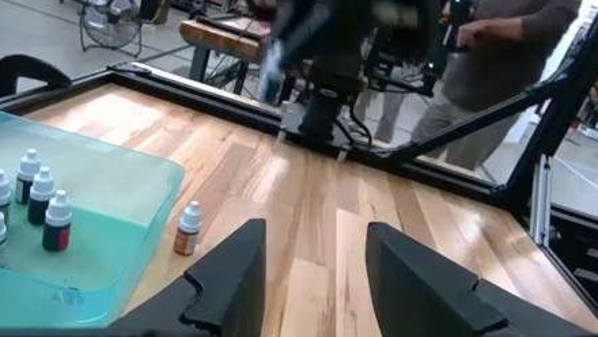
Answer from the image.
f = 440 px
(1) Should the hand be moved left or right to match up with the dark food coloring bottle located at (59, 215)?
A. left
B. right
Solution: A
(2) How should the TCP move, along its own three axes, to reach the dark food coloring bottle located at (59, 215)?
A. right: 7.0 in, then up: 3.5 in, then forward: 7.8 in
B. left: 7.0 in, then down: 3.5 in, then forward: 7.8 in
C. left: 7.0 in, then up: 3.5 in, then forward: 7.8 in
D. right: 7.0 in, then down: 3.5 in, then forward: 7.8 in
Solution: B
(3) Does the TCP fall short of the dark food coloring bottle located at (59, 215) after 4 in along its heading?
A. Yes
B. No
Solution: A
